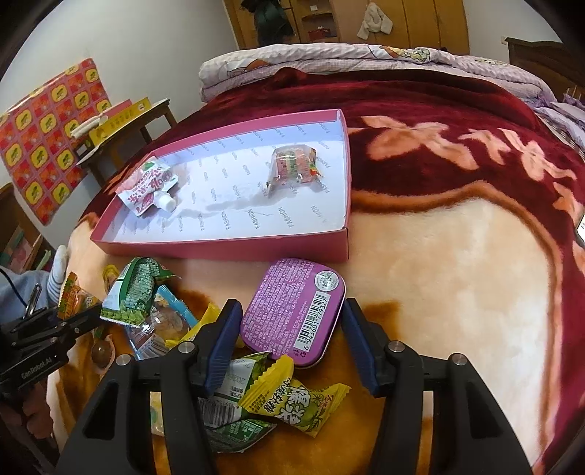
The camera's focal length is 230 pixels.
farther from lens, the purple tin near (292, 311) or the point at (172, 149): The point at (172, 149).
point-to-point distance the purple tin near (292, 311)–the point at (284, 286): 0.6 inches.
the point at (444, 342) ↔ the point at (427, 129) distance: 10.2 inches.
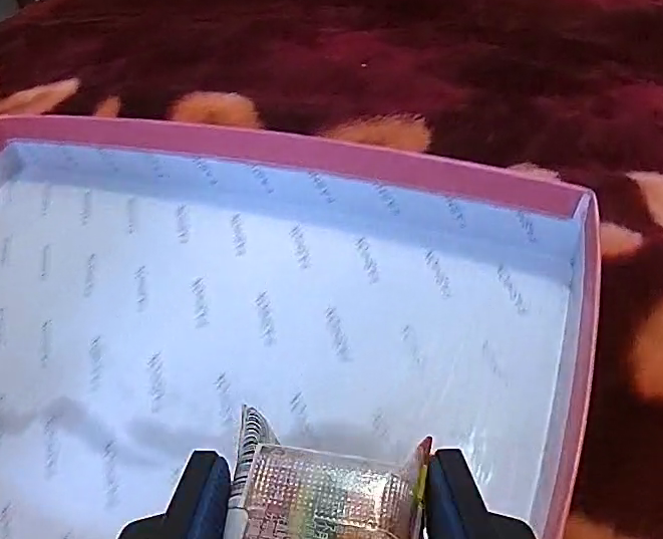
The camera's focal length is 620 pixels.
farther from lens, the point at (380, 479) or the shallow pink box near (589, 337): The shallow pink box near (589, 337).
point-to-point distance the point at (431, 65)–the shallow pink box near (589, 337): 9.2 inches.
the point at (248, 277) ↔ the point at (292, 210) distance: 1.5 inches.
